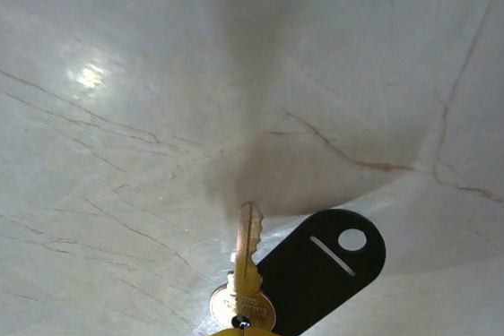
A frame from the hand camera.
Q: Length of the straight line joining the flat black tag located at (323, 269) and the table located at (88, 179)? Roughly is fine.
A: 6 centimeters.
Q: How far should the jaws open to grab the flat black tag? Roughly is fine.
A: 4 centimeters.
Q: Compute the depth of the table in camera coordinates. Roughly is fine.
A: 8 centimeters.
